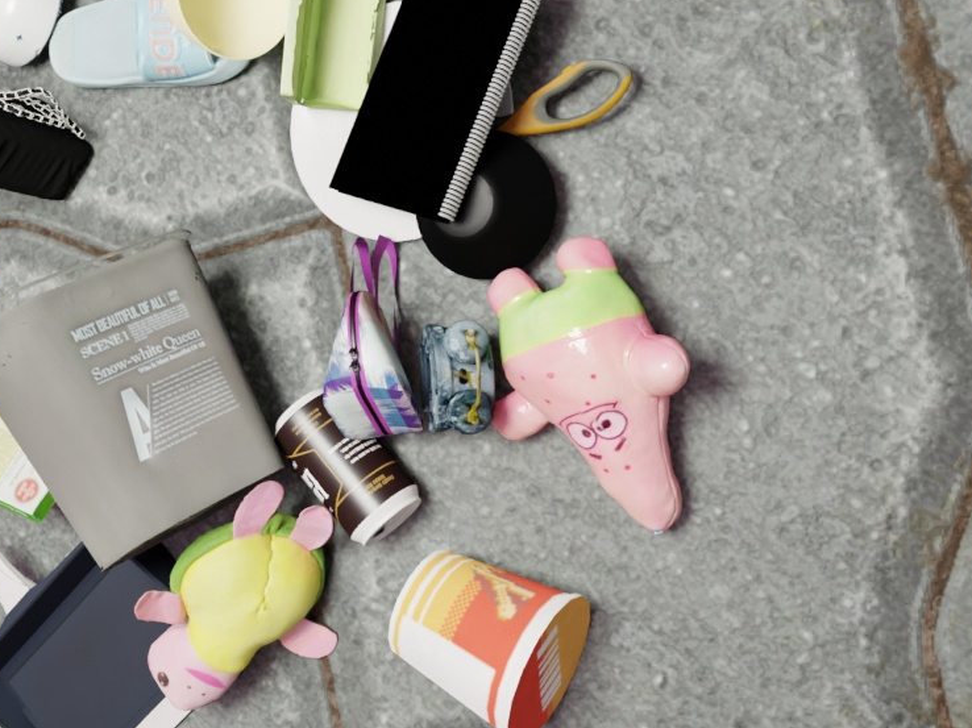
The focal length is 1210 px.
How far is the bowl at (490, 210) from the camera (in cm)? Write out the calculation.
Edge pixels: (544, 157), (448, 269)
Actual size ≈ 11.8 cm
Size in pixels = sqrt((544 - 448)^2 + (269 - 157)^2) = 148 px
Distance = focal length * actual size / size in pixels = 1210 * 11.8 / 148 = 96.5 cm
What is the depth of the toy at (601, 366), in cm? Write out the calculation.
Edge pixels: (575, 238), (661, 531)
Actual size ≈ 23.8 cm
Size in pixels = sqrt((661 - 575)^2 + (531 - 238)^2) = 305 px
Distance = focal length * actual size / size in pixels = 1210 * 23.8 / 305 = 94.4 cm
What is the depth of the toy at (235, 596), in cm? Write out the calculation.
Edge pixels: (134, 609), (334, 528)
Actual size ≈ 18.7 cm
Size in pixels = sqrt((334 - 134)^2 + (609 - 528)^2) = 216 px
Distance = focal length * actual size / size in pixels = 1210 * 18.7 / 216 = 104.8 cm
